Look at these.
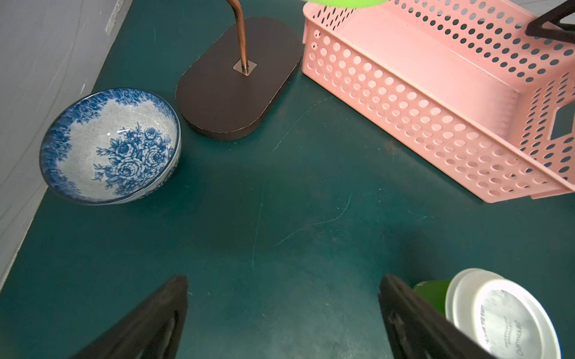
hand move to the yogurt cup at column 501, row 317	right 6.3 inches, down 2.7 inches, forward 1.0 inches
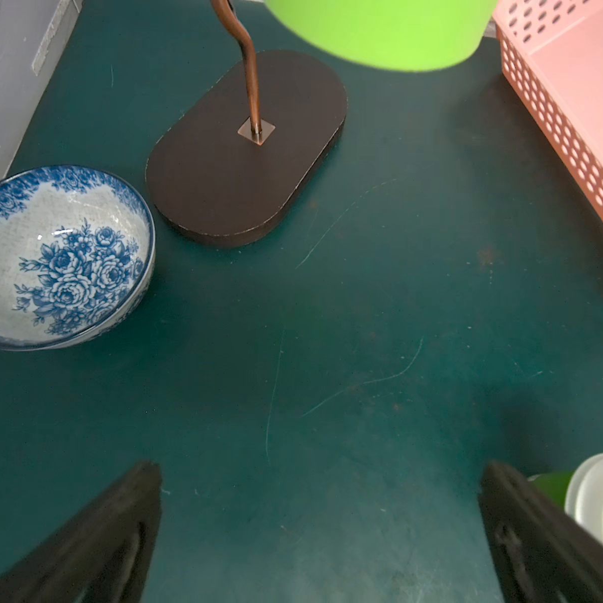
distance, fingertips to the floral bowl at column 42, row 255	10.0 inches
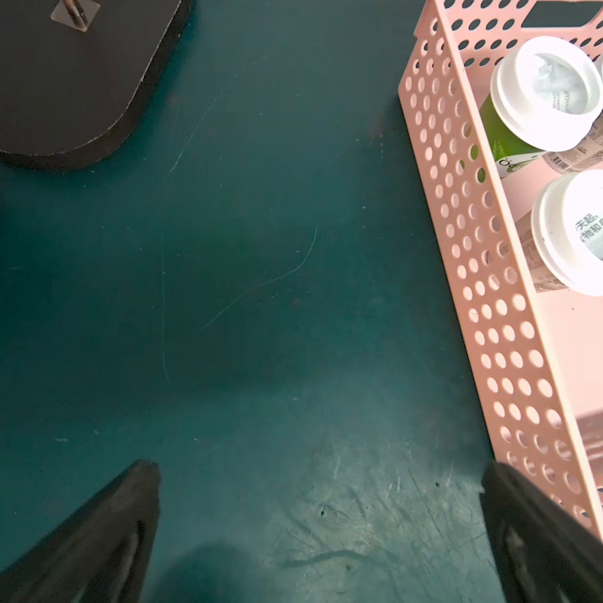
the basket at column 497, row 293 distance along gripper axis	4.5 inches
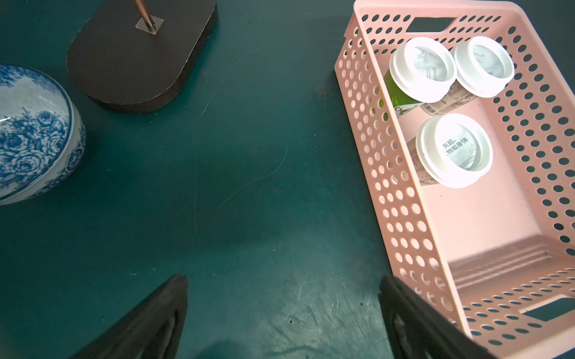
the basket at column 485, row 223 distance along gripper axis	5.7 inches
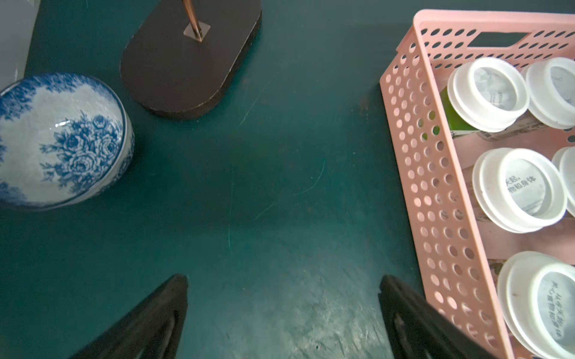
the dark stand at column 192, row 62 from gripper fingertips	9.7 inches
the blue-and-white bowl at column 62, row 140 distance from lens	8.1 inches
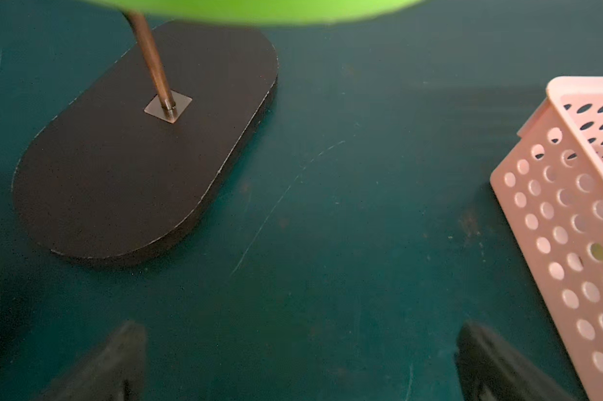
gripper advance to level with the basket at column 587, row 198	3.0 inches
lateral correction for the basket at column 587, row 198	right 5.6 inches
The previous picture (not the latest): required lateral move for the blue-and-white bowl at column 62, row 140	left
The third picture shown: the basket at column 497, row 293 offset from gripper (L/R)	right 4.1 inches
